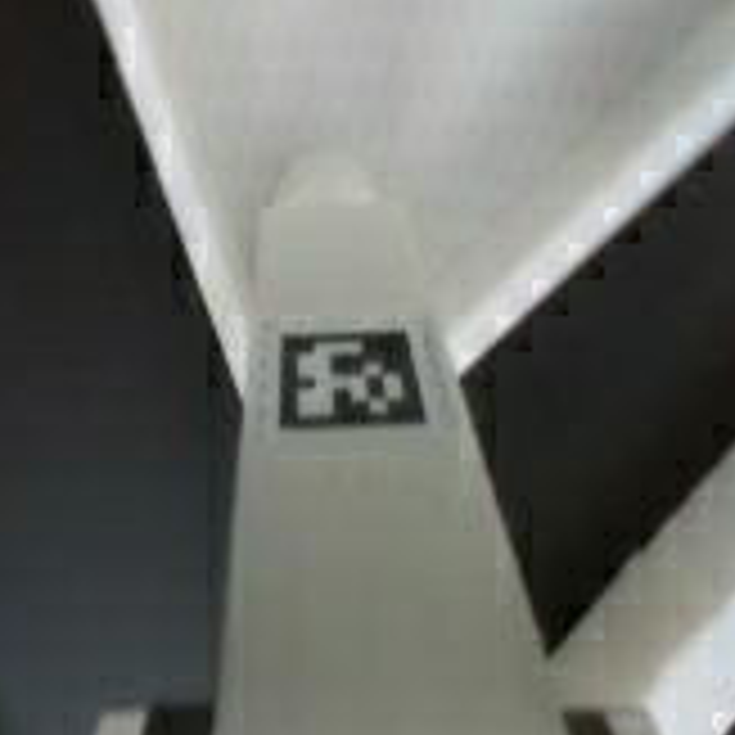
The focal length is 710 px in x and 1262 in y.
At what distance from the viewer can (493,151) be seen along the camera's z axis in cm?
19.4

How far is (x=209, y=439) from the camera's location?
0.659ft

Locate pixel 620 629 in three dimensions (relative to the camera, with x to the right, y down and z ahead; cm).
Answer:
(7.4, 4.3, 21.4)

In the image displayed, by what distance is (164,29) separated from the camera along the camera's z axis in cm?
17.6

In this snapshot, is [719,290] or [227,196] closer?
[227,196]

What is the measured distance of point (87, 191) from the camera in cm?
18.4

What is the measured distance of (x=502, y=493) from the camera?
215mm

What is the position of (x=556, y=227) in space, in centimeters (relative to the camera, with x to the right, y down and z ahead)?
(5.0, -2.1, 19.1)

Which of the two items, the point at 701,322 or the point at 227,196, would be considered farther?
the point at 701,322

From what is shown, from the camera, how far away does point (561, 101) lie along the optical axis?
194mm

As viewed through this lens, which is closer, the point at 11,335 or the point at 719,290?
the point at 11,335

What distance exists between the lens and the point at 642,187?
0.20 meters

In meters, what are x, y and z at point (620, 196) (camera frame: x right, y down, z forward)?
(0.066, -0.025, 0.194)

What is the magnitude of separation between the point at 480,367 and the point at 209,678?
9.7 cm

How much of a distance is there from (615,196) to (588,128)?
1.3 centimetres

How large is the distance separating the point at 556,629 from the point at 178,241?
0.13 metres

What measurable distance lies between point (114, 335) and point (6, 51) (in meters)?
0.05

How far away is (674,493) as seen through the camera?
0.726ft

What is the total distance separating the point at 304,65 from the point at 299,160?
1.4 centimetres

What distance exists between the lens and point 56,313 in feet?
0.62

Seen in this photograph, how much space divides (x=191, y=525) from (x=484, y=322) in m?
0.09
